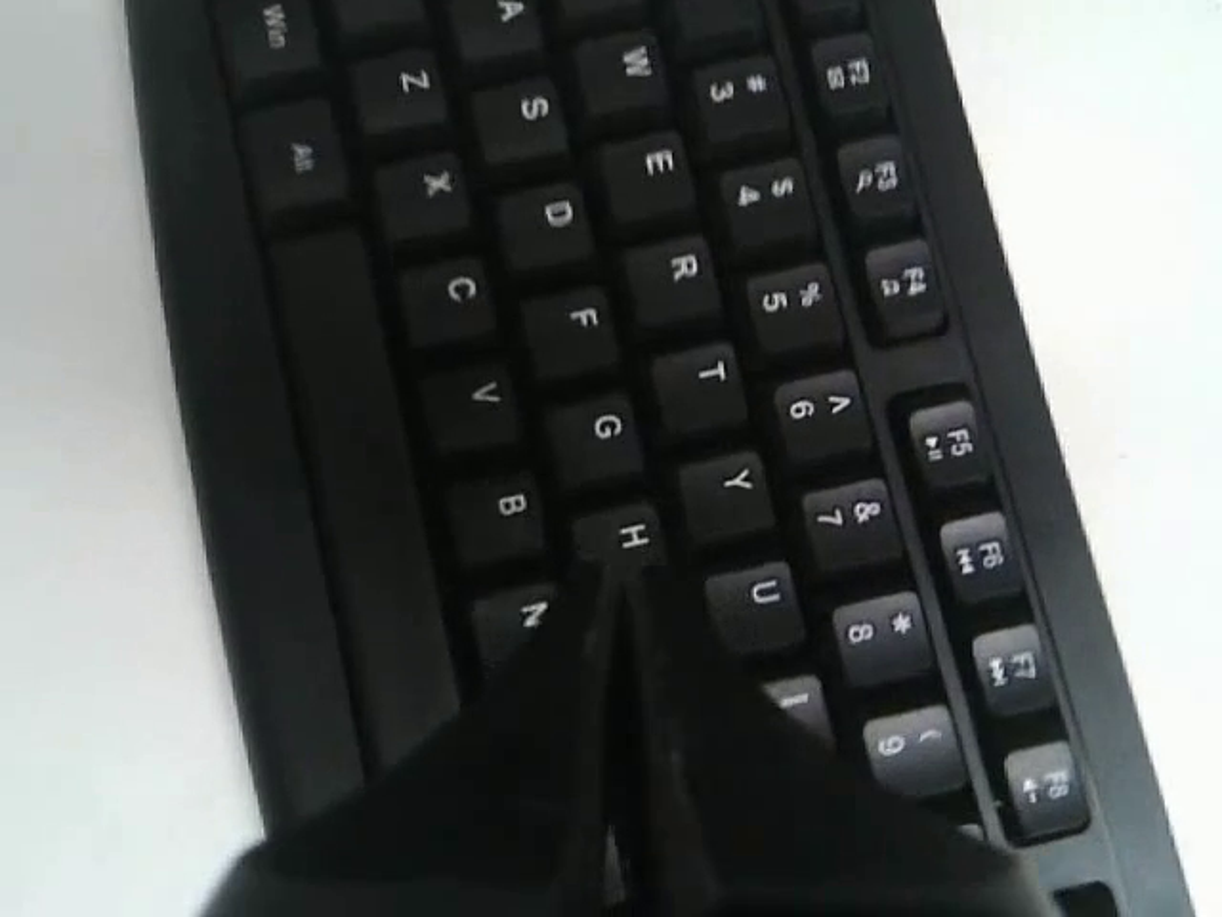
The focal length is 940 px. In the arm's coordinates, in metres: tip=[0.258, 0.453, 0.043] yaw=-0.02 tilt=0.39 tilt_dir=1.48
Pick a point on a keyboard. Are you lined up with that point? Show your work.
Keyboard: pixel (541, 285)
Going straight down, the gripper lands at: (608, 633)
Gap right in the image ~ -0.012 m
Gap up in the image ~ 0.058 m
Image right, in the arm's axes = (cos(yaw), sin(yaw)) = (cos(-0.02), sin(-0.02)) = (1.000, -0.020)
Image up, in the arm's axes = (-sin(yaw), cos(yaw)) = (0.020, 1.000)
Move = gap right * image right + gap up * image up = -0.012 * (1.000, -0.020) + 0.058 * (0.020, 1.000) = (-0.011, 0.058) m
Goal = tip + move = (0.258, 0.453) + (-0.011, 0.058) = (0.247, 0.511) m
Distance to move = sqrt((-0.011)**2 + 0.058**2) = 0.059 m
Lined up (within 0.02 m)? 0.059 >= 0.02, so no
